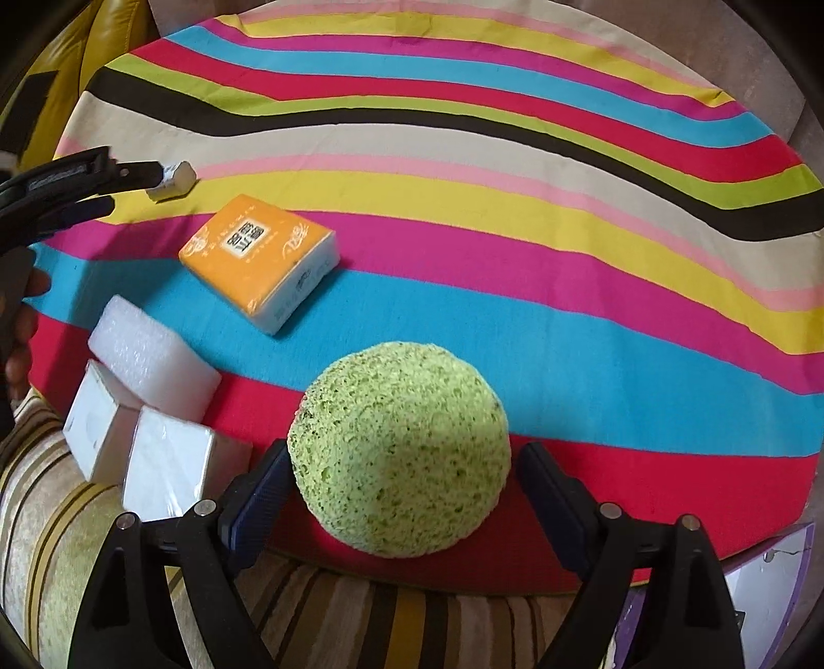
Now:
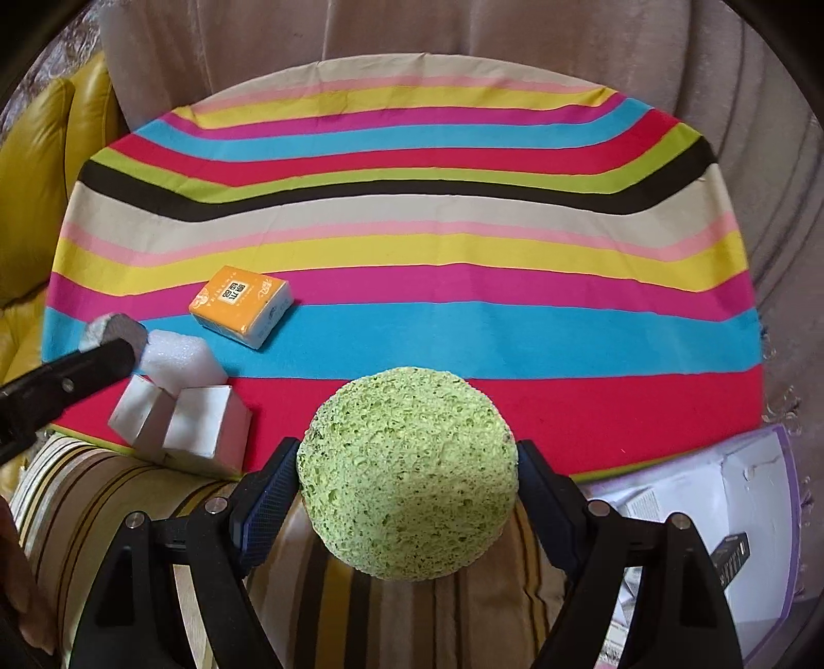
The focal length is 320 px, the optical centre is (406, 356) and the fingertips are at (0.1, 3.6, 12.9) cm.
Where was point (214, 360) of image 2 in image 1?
[195, 360]
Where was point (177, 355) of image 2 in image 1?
[137, 356]
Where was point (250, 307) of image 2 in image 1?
[267, 268]
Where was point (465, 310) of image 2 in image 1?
[592, 329]
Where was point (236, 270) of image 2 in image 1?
[255, 202]
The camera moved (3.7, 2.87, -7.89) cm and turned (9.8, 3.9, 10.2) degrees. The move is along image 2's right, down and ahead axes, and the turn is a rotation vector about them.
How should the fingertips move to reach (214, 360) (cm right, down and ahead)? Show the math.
Match in image 1: (195, 360)
Lens distortion: noticeable, but triangulation still works here
With the camera's turn undone = (195, 360) rotated by (-9.8, -3.9, -10.2) degrees = (165, 459)
Parallax in y = 459 - 360 = 99 px
Pixels from centre = 459 - 356 = 103 px
Depth = (focal length * move down - pixels from centre * move ahead) / parallax = (320 * 2.87 - 103 * (-7.89)) / 99 = (918.4 - (-812.67)) / 99 = 1731.07 / 99 = 17.5 cm
Right of the camera ≈ -12.1 cm
Down from the camera ≈ 0.3 cm
From the fingertips = (right, down, depth) - fingertips = (-12.1, 0.3, 17.5) - (0.1, 3.6, 12.9) = (-12.2, -3.3, 4.6) cm
Between the fingers? no
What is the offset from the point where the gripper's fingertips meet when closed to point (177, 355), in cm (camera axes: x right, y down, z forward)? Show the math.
Match in image 1: (137, 356)
Lens distortion: noticeable, but triangulation still works here
With the camera's turn undone = (137, 356) rotated by (-9.8, -3.9, -10.2) degrees = (99, 467)
Parallax in y = 467 - 355 = 112 px
Pixels from centre = 467 - 356 = 111 px
Depth = (focal length * move down - pixels from centre * move ahead) / parallax = (320 * 2.87 - 111 * (-7.89)) / 112 = (918.4 - (-875.79)) / 112 = 1794.19 / 112 = 16.0 cm
Right of the camera ≈ -14.1 cm
Down from the camera ≈ 0.0 cm
From the fingertips = (right, down, depth) - fingertips = (-14.1, 0.0, 16.0) - (0.1, 3.6, 12.9) = (-14.2, -3.6, 3.1) cm
Between the fingers? no
